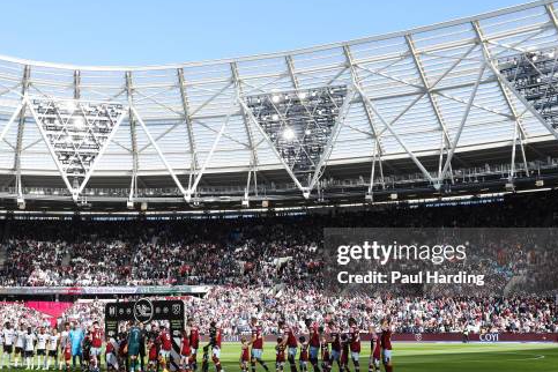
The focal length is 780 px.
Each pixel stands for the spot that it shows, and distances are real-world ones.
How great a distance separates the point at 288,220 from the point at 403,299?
1914cm

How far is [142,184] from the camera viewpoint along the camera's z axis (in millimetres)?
74206

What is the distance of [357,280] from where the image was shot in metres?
64.3

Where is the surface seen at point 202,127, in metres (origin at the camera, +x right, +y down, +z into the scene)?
(-6.41, -4.90, 65.66)

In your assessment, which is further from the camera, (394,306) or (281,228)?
(281,228)

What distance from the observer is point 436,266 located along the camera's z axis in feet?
203

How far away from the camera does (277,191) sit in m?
68.8

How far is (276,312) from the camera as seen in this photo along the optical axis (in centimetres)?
6320

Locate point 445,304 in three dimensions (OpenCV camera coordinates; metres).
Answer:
(12.54, 8.93, 59.44)

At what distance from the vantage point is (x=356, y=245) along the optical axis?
6713 centimetres

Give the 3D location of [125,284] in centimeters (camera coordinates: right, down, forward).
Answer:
(-1423, 915, 7226)

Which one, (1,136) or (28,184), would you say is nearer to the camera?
(1,136)

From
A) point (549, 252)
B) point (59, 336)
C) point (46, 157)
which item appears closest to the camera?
point (59, 336)

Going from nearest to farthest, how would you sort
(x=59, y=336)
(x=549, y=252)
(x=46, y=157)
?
(x=59, y=336) < (x=549, y=252) < (x=46, y=157)

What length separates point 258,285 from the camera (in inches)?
2758

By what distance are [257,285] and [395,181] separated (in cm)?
1560

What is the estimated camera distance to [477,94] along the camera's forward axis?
5719cm

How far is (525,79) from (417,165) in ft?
39.9

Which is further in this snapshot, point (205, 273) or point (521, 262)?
point (205, 273)

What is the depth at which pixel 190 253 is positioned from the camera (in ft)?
249

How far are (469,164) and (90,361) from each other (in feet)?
142

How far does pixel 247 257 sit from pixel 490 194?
75.1 feet

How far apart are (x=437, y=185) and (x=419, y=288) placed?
8394 mm
